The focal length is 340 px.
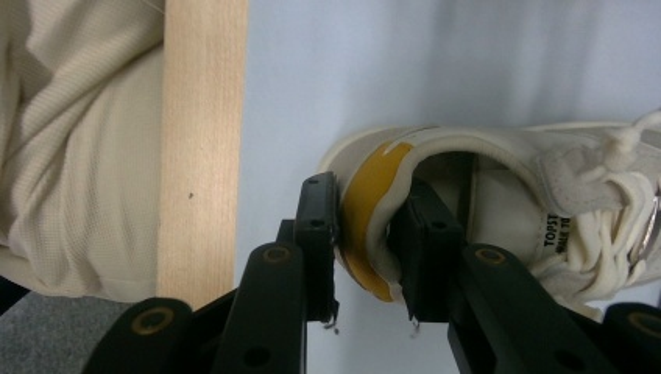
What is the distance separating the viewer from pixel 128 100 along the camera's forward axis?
0.226 meters

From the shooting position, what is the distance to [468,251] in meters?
0.073

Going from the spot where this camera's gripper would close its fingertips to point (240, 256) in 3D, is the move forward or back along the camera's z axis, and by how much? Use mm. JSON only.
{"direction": "forward", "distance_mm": 53}

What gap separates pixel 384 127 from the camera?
156 mm

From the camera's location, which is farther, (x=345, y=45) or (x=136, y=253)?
(x=136, y=253)

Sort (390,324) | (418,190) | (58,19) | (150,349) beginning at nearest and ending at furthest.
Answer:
(150,349)
(418,190)
(390,324)
(58,19)

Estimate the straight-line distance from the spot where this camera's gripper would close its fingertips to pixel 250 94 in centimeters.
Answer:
7.6

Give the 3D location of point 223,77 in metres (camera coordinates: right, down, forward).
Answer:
(-0.053, -0.055, 0.168)

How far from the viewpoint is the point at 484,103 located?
15.7cm

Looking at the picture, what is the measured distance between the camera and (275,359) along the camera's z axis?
0.048 metres

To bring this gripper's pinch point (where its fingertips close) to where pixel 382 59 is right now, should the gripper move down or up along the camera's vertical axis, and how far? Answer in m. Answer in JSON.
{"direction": "up", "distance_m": 0.063}

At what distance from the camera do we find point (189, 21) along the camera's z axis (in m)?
0.165

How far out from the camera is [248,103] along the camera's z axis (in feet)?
0.499

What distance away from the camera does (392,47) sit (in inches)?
5.94

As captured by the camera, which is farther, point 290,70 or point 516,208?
point 290,70

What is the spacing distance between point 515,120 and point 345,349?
5.55 inches

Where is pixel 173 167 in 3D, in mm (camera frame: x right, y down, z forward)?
(-81, -10, 174)

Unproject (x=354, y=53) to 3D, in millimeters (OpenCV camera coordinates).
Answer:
(11, -59, 151)

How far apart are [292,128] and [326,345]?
0.111 meters

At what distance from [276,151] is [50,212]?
0.178m

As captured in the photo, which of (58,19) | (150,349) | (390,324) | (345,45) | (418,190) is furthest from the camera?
(58,19)

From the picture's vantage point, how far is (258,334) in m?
0.052

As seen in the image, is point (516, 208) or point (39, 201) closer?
point (516, 208)

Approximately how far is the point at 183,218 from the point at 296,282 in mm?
135

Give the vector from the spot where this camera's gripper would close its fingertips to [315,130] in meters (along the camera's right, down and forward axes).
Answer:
(-0.015, -0.032, 0.043)

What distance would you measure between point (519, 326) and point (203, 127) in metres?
0.160

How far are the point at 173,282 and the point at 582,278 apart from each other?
0.183m
